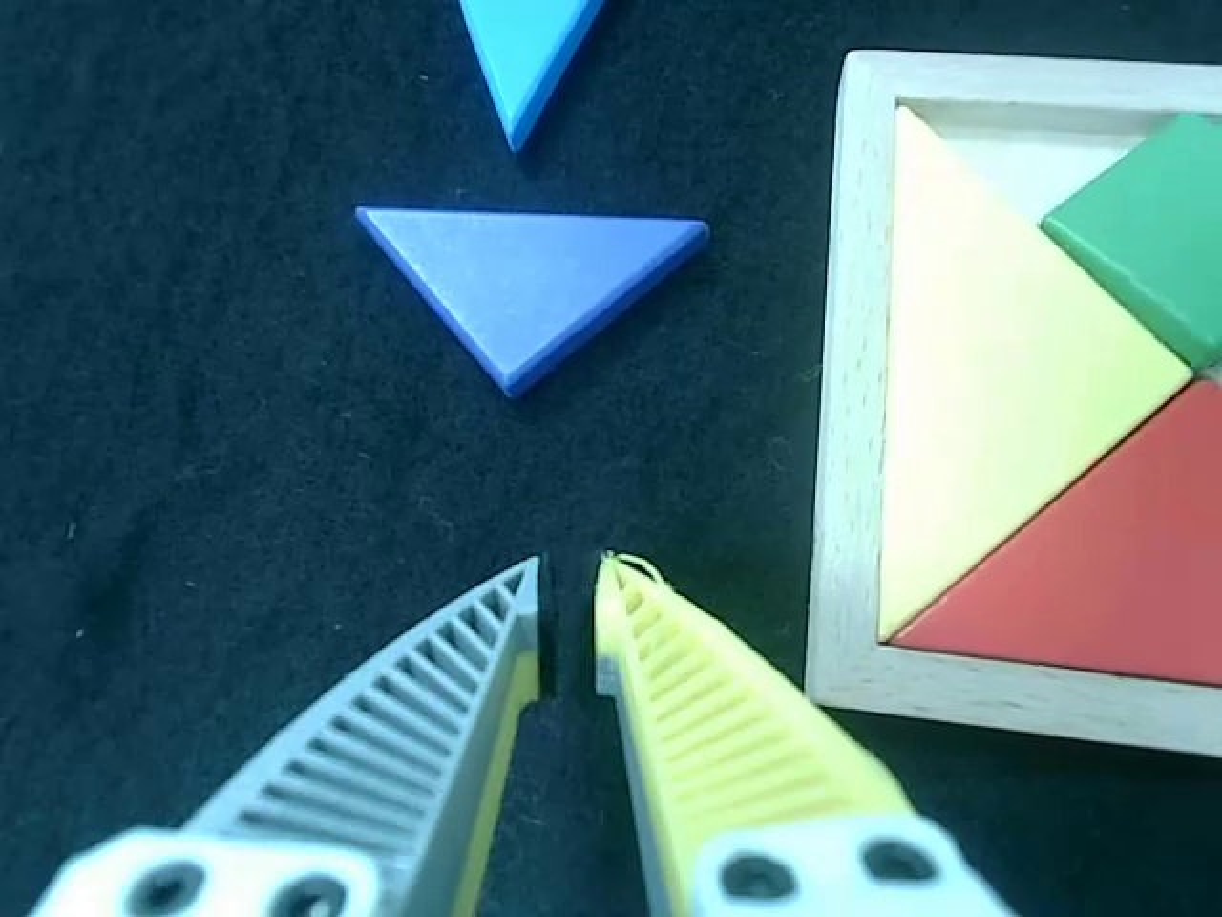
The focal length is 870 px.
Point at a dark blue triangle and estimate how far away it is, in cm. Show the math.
Pixel: (526, 281)
Edge pixels: (527, 387), (533, 215)
Size in the image = √((533 - 527)² + (387 - 215)²) = 172 px
True size ≈ 3.1 cm
Depth = focal length · true size / size in the image = 870 · 3.1 / 172 = 15.7 cm
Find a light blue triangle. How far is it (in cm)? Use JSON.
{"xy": [529, 54], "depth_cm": 17.0}
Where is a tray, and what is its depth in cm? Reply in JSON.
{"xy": [841, 383], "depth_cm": 15.0}
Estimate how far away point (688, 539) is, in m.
0.149
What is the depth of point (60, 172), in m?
0.179
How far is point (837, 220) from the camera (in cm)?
15.9
